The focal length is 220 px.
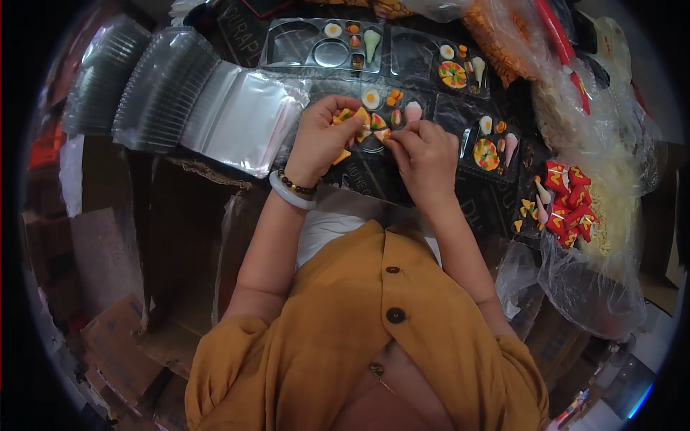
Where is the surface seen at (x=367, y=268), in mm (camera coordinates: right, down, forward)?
(17, 79, 321)

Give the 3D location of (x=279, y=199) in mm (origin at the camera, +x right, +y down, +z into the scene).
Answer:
(-93, -19, 255)

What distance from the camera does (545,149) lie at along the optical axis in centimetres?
36.3

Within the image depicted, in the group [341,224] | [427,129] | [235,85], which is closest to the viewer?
[427,129]

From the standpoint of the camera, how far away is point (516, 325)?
0.705 metres

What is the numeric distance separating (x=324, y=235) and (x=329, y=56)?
333mm

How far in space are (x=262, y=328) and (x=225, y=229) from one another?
17.1 cm

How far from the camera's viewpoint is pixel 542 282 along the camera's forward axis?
0.414 meters

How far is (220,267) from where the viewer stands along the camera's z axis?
0.314m

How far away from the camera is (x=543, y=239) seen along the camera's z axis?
383 mm

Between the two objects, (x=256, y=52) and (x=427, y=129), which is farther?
(x=256, y=52)

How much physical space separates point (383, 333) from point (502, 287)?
67.4 cm

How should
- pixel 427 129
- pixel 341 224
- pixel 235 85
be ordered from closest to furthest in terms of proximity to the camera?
1. pixel 427 129
2. pixel 235 85
3. pixel 341 224

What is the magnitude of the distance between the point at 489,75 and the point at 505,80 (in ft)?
0.131

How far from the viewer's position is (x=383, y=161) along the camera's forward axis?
1.108ft

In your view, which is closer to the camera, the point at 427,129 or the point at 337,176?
the point at 427,129

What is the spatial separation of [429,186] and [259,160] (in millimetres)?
245

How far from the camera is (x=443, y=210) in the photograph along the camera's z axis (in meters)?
0.265

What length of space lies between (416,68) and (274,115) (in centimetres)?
25.4

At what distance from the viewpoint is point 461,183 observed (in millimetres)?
355

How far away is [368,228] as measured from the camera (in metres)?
0.412

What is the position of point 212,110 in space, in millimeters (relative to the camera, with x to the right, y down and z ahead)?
(-243, -177, 284)

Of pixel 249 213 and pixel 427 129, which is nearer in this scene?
pixel 427 129
